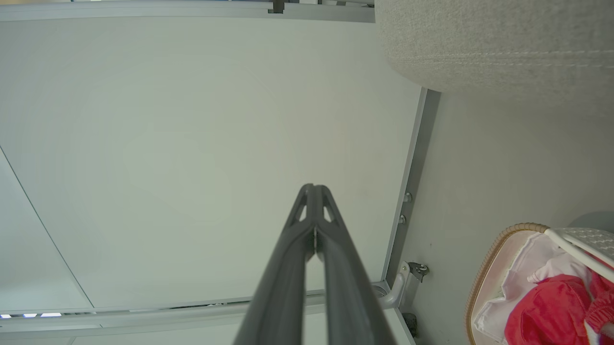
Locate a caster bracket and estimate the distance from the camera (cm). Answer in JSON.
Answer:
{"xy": [416, 269], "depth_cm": 86.1}

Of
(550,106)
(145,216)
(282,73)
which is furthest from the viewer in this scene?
(145,216)

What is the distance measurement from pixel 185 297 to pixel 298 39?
3.411 feet

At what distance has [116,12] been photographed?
52.4 cm

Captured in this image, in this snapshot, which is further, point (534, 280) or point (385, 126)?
point (385, 126)

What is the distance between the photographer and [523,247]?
0.369 meters

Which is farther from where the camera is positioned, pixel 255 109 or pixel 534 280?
pixel 255 109

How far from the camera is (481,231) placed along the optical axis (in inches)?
23.43

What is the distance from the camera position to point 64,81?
1.884 ft

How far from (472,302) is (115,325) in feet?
4.162

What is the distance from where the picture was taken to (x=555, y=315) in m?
0.311

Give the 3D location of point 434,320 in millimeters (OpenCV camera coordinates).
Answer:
(440, 451, 785)

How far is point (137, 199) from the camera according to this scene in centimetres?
74.6

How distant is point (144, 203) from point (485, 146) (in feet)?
3.312

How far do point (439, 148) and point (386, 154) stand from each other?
16.9 cm

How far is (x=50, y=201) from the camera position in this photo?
0.713 m

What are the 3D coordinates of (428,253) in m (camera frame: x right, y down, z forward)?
(0.431, 0.227, 0.821)

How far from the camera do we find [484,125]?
58.0 centimetres
